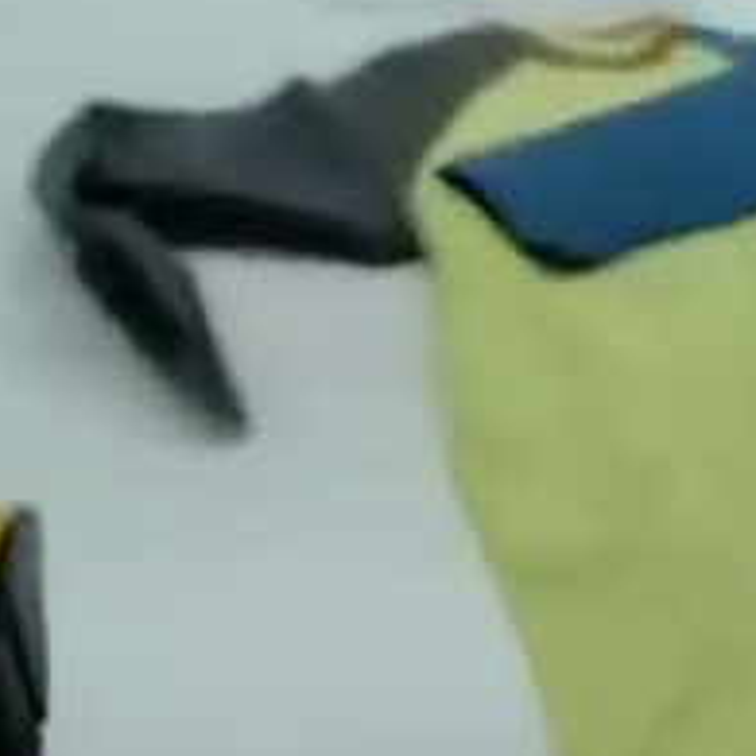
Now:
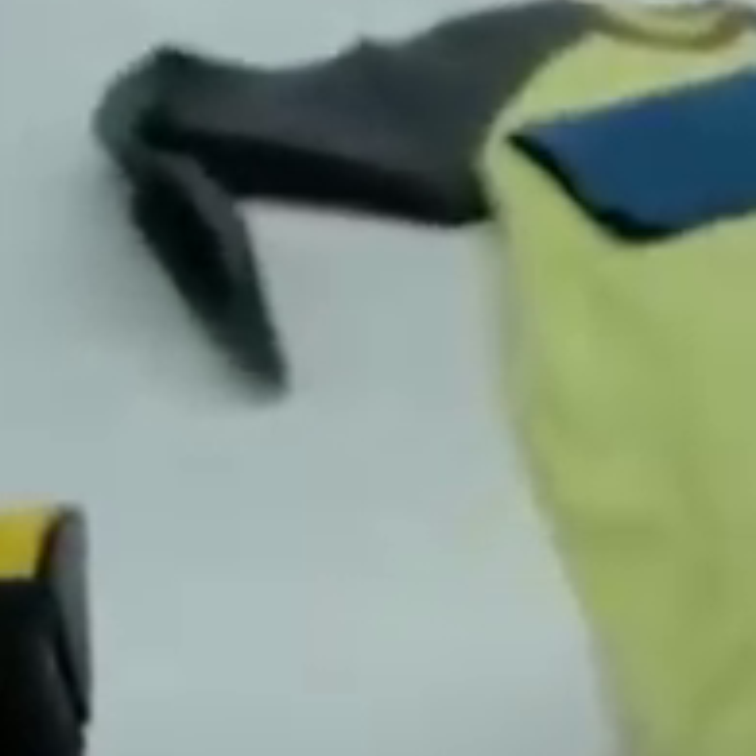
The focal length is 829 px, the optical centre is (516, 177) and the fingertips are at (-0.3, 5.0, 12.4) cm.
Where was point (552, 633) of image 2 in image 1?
[495, 670]
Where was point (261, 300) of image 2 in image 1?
[209, 345]
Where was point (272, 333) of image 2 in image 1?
[220, 377]
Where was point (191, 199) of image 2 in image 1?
[129, 252]
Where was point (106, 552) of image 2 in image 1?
[58, 562]
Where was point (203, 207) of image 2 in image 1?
[141, 259]
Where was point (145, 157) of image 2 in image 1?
[79, 213]
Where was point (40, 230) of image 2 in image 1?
out of view
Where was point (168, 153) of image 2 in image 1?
[102, 208]
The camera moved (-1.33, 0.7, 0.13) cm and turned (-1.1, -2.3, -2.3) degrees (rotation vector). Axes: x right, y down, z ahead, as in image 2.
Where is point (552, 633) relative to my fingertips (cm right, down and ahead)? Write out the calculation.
Same point in image 1: (495, 670)
Lens distortion: too large to triangulate
Depth ≈ 19.5 cm
Right of the camera ≈ 1.0 cm
Down from the camera ≈ 12.0 cm
From the fingertips = (right, down, depth) − fingertips = (1.0, 12.0, 19.5) − (-0.3, 5.0, 12.4) = (1.3, 7.0, 7.1) cm
Between the fingers? no
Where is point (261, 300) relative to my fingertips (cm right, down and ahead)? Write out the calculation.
Same point in image 1: (209, 345)
Lens distortion: too large to triangulate
Depth ≈ 26.6 cm
Right of the camera ≈ -8.5 cm
Down from the camera ≈ 4.1 cm
From the fingertips = (right, down, depth) − fingertips = (-8.5, 4.1, 26.6) − (-0.3, 5.0, 12.4) = (-8.2, -0.9, 14.2) cm
Between the fingers? no
